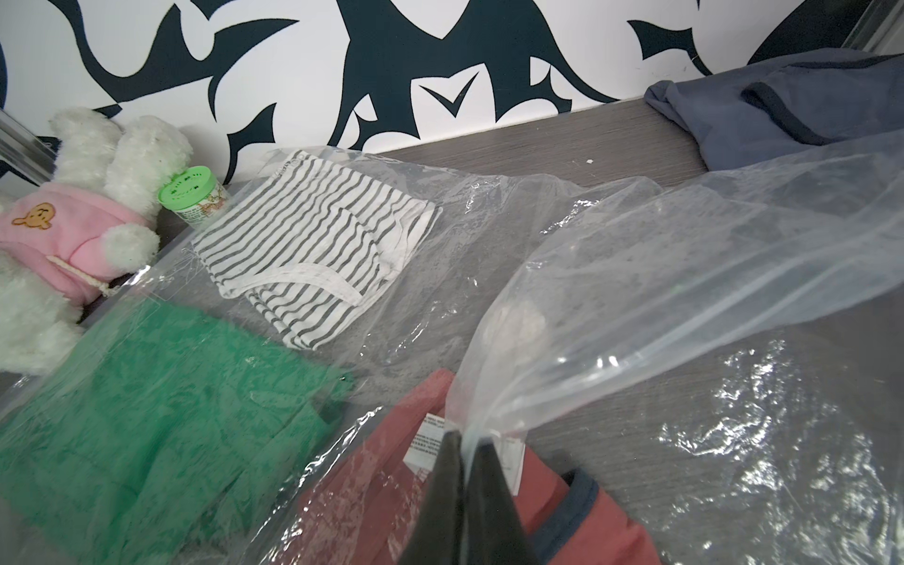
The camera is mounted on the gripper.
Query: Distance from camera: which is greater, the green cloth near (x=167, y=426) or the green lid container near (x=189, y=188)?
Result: green lid container
